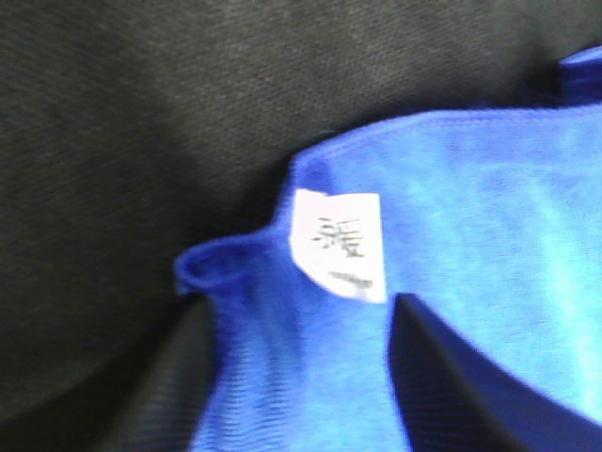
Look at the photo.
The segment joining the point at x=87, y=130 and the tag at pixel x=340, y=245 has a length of 6.8 cm.
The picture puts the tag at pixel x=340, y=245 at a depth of 12.6 cm.
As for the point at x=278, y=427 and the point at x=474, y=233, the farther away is the point at x=474, y=233.
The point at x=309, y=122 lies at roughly 12.1 cm from the camera.
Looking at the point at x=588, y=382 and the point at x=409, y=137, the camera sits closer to the point at x=409, y=137.
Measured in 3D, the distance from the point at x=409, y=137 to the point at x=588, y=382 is 12.4 cm.
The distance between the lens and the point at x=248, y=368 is 11.5 cm.
